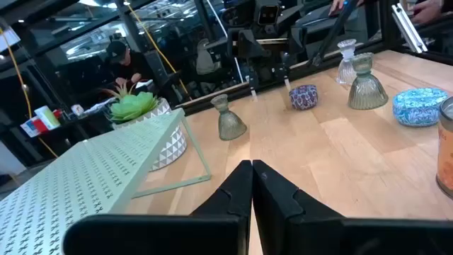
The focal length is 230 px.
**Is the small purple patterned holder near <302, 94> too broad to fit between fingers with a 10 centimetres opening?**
No.

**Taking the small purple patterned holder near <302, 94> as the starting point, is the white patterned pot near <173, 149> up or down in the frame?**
Down.

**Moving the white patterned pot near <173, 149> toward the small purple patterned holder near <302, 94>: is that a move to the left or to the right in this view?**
Right.

